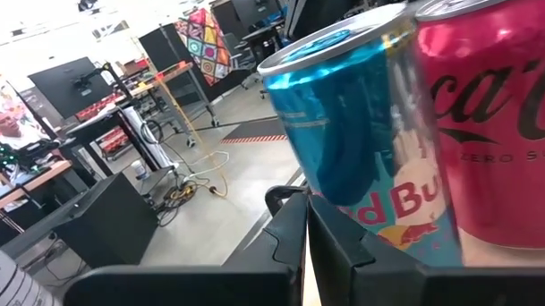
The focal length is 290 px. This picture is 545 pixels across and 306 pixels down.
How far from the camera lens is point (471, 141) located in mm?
120

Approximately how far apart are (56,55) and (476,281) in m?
5.299

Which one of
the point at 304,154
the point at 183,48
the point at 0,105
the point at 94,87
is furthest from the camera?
the point at 183,48

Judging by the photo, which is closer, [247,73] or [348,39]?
[348,39]

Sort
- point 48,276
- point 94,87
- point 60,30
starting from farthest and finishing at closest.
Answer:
point 60,30, point 94,87, point 48,276

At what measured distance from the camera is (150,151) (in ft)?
10.558

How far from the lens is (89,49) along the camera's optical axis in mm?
4485

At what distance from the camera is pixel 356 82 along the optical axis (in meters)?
0.080

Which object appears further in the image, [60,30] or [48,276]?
[60,30]

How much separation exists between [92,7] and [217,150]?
10.689ft

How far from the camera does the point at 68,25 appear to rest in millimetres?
4299

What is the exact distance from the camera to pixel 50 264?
261.1 cm

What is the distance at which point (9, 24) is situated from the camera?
146.39 inches

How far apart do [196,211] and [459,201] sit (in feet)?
8.143

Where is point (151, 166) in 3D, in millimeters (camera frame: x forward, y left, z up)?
(3306, 1366, -157)

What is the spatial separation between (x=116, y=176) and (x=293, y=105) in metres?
2.524

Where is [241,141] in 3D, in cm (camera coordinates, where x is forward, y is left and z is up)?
(338.8, 36.2, 12.9)

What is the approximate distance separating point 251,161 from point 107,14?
3.749 metres

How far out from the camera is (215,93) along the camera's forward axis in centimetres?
526.1

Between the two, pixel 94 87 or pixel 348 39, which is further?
pixel 94 87

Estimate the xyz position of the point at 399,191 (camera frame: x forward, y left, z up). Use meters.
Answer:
(0.095, -0.042, -0.013)

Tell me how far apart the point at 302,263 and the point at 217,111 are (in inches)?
197.01

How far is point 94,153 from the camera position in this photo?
109.08 inches
